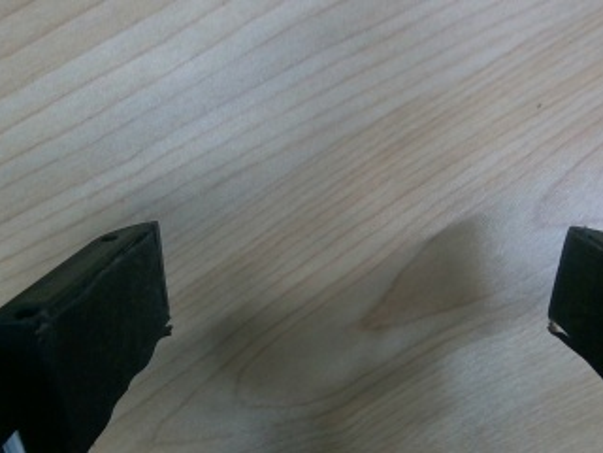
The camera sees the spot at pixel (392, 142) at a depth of 11 cm.
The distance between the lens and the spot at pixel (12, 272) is 12 cm.
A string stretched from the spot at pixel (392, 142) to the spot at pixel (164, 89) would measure 7 cm.
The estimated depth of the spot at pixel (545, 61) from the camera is 11 cm.
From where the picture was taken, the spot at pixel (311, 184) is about 12 cm away.
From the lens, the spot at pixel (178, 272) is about 12 cm away.
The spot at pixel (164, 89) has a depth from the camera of 12 cm.
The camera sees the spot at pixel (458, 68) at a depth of 11 cm.
